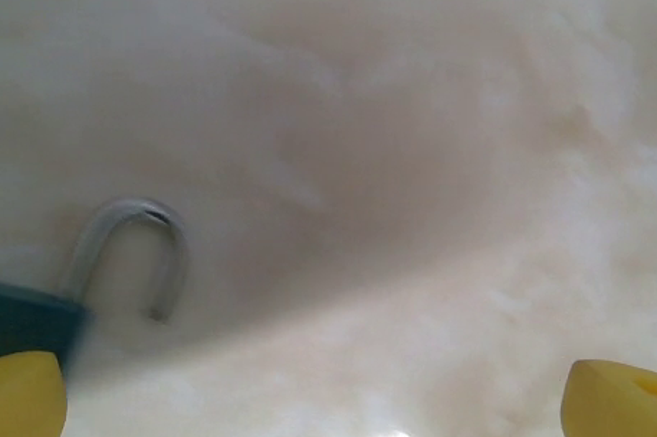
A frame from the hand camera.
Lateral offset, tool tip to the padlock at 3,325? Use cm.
Best guess: 5.8 cm to the left.
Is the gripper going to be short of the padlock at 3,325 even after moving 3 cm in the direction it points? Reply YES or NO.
NO
